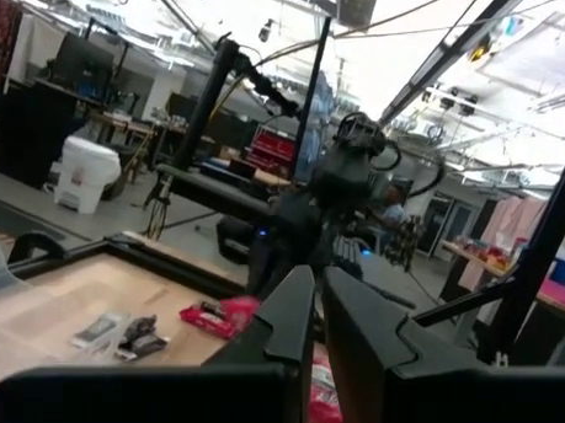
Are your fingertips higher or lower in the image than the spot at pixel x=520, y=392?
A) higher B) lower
A
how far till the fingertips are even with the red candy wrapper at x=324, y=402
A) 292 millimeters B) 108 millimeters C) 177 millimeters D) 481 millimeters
A
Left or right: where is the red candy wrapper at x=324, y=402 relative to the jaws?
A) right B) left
A
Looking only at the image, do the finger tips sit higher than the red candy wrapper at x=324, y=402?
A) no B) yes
B
